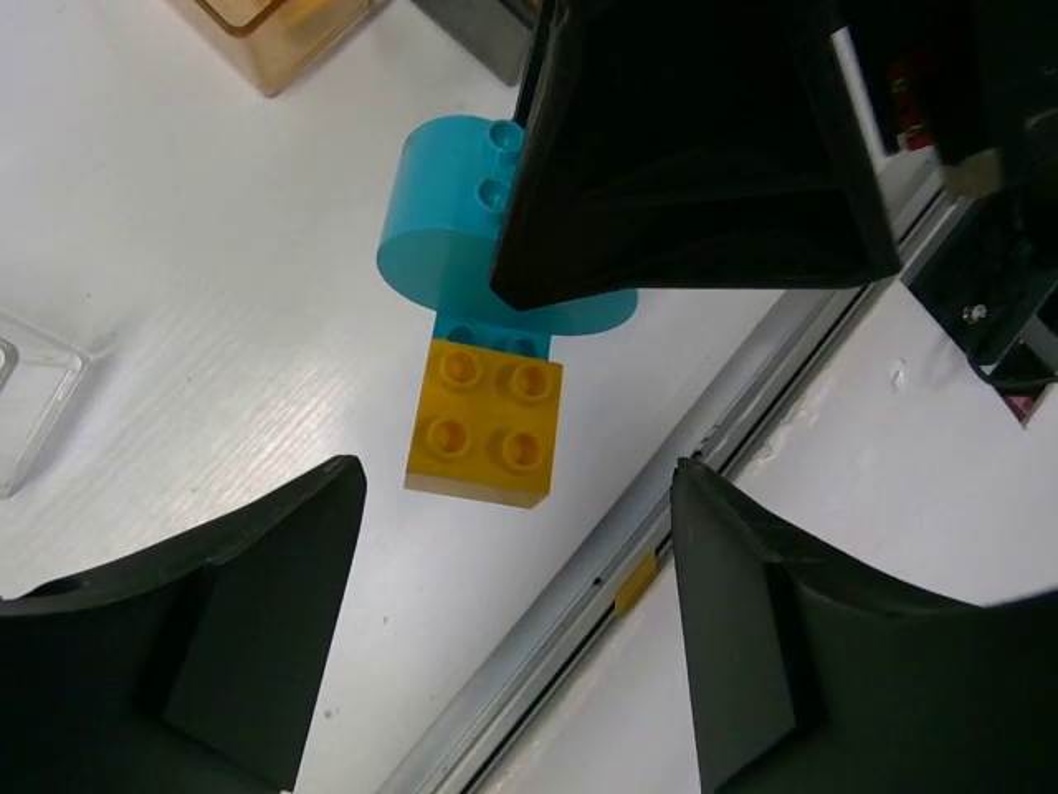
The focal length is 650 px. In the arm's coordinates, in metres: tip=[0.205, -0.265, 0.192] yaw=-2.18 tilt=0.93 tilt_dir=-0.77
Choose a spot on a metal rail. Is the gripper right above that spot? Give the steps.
Metal rail: at (629, 546)
Spot straight below the gripper: (502, 475)
Offset right in the image ≈ 0.100 m
Offset up in the image ≈ -0.054 m
Image right, in the arm's axes = (cos(yaw), sin(yaw)) = (cos(-2.18), sin(-2.18)) = (-0.572, -0.820)
Image up, in the arm's axes = (-sin(yaw), cos(yaw)) = (0.820, -0.572)
Move = offset right × image right + offset up × image up = 0.100 × (-0.572, -0.820) + (-0.054) × (0.820, -0.572) = (-0.101, -0.051) m
Target = tip + move = (0.205, -0.265) + (-0.101, -0.051) = (0.104, -0.316) m
Length of the move = √((-0.101)² + (-0.051)²) = 0.113 m
Lined up (within 0.02 m)? 0.113 ≥ 0.02, so no
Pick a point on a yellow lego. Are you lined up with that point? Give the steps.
Yellow lego: at (488, 417)
Spot straight below the gripper: (502, 475)
Offset right in the image ≈ -0.004 m
Offset up in the image ≈ 0.013 m
Image right, in the arm's axes = (cos(yaw), sin(yaw)) = (cos(-2.18), sin(-2.18)) = (-0.572, -0.820)
Image up, in the arm's axes = (-sin(yaw), cos(yaw)) = (0.820, -0.572)
Move = offset right × image right + offset up × image up = -0.004 × (-0.572, -0.820) + 0.013 × (0.820, -0.572) = (0.013, -0.004) m
Target = tip + move = (0.205, -0.265) + (0.013, -0.004) = (0.218, -0.269) m
Length of the move = √(0.013² + (-0.004)²) = 0.014 m
Lined up (within 0.02 m)? 0.014 < 0.02, so yes
